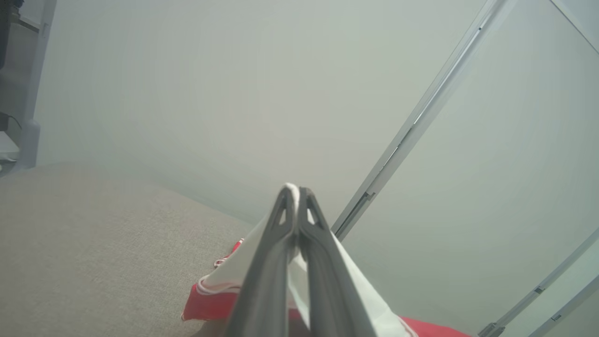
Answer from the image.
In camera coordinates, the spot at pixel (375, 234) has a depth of 0.847 m.
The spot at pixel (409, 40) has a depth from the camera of 0.613 m.
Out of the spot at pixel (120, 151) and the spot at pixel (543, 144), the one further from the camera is the spot at pixel (543, 144).
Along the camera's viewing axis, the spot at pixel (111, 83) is 0.583 m out.
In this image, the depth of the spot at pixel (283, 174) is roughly 0.727 m.
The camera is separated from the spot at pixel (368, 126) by 0.699 m.
